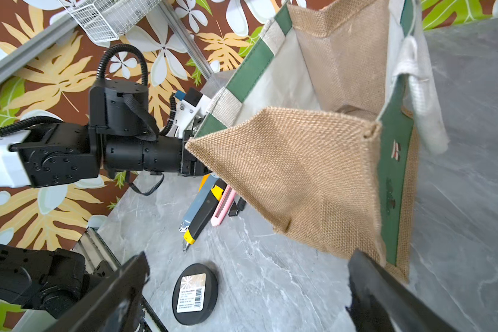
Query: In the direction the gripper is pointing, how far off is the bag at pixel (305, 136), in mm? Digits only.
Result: 88
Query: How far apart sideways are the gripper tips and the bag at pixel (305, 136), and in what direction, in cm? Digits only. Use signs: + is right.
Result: 4.9
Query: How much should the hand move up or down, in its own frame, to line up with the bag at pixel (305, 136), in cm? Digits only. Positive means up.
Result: 2.4
